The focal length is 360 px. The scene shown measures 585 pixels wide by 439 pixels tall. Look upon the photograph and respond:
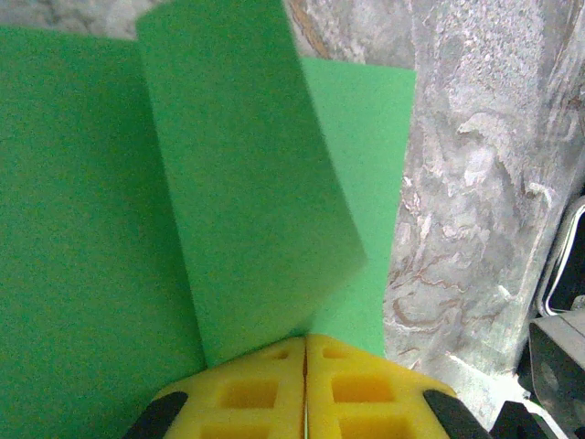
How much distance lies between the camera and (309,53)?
0.066 metres

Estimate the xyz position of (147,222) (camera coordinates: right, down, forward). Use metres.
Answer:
(-0.023, 0.000, 0.056)

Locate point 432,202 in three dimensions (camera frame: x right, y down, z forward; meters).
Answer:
(0.045, -0.006, 0.118)

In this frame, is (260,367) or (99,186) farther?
(260,367)

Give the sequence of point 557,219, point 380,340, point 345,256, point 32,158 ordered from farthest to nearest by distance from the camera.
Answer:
point 557,219 > point 380,340 > point 345,256 > point 32,158

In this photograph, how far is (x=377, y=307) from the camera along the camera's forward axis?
110 millimetres

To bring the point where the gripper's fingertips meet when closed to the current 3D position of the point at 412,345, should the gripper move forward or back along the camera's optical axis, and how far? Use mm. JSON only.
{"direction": "forward", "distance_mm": 51}

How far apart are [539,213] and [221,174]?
0.225m

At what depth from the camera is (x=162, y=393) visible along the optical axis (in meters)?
0.063

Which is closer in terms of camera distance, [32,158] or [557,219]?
[32,158]

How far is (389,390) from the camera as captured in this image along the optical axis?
65mm

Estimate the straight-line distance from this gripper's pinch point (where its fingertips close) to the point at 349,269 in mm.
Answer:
25

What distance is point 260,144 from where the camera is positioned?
0.209ft

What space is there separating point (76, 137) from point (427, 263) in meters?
0.116

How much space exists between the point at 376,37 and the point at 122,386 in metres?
0.084

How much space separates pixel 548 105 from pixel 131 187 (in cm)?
19.1

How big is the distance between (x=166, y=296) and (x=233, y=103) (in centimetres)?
3.5

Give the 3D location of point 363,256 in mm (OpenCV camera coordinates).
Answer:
(18, 10, 97)

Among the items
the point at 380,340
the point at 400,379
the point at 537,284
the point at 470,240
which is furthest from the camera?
the point at 537,284

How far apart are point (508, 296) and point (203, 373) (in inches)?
8.80

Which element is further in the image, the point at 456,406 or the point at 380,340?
the point at 380,340

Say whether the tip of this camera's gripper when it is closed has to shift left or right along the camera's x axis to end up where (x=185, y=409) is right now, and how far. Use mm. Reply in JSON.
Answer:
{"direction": "left", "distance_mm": 20}

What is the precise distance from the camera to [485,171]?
141mm

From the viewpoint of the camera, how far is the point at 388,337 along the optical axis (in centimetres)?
12.7

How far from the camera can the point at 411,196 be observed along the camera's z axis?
108 millimetres

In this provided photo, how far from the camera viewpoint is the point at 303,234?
0.255ft

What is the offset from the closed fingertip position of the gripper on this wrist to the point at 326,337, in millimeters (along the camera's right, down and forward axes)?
(6, -7, -6)
